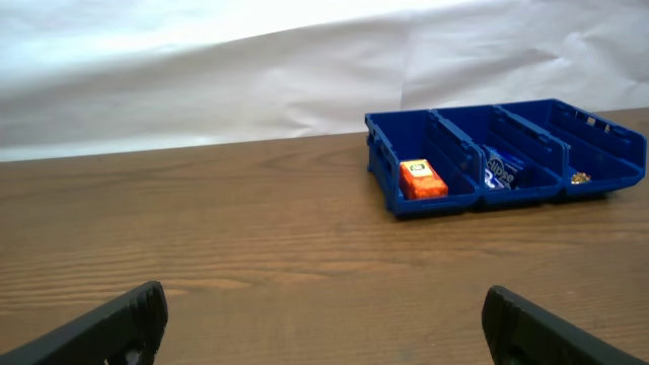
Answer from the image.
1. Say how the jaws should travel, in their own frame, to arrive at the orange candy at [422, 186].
4.1 inches to the right, then 3.9 inches down, then 10.9 inches forward
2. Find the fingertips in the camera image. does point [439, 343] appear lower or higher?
lower
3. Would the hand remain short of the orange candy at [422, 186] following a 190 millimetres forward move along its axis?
yep
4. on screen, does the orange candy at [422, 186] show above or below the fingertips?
above
